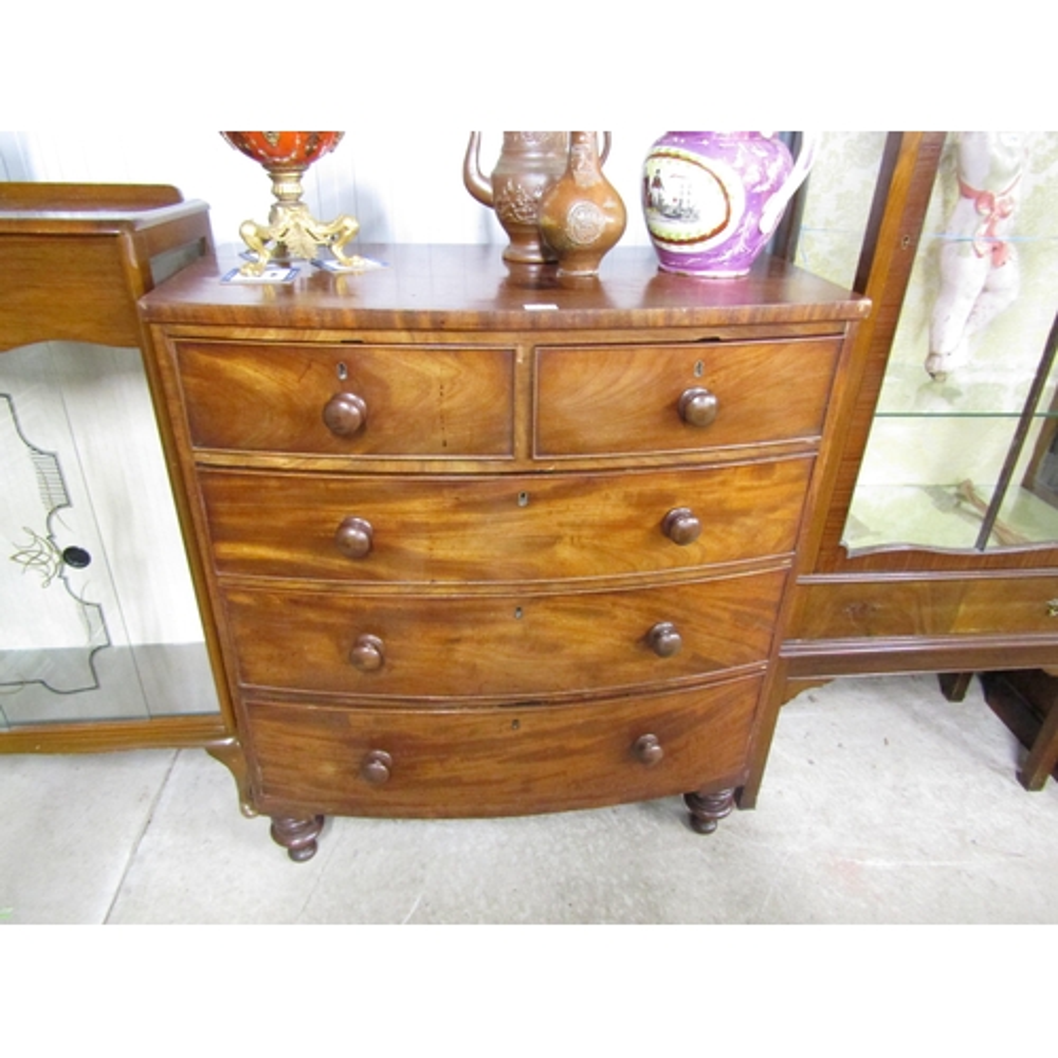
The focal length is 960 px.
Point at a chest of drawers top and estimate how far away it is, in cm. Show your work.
Pixel: (504, 295)
Edge pixels: (149, 295), (866, 301)
Size in pixels = √((866 - 149)² + (301 - 295)²) = 717 px
Physical size ≈ 104.6 cm
Depth = focal length · physical size / size in pixels = 960 · 104.6 / 717 = 140.1 cm
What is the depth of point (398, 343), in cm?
133.0
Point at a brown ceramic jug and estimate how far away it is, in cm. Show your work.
Pixel: (582, 210)
Edge pixels: (578, 276), (587, 132)
Size in pixels = √((587 - 578)² + (276 - 132)²) = 144 px
Physical size ≈ 21.8 cm
Depth = focal length · physical size / size in pixels = 960 · 21.8 / 144 = 145.3 cm
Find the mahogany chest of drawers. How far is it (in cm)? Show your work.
Pixel: (498, 525)
Edge pixels: (199, 551), (815, 487)
Size in pixels = √((815 - 199)² + (551 - 487)²) = 619 px
Physical size ≈ 96.5 cm
Depth = focal length · physical size / size in pixels = 960 · 96.5 / 619 = 149.7 cm
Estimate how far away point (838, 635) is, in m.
1.824
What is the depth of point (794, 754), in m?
2.127
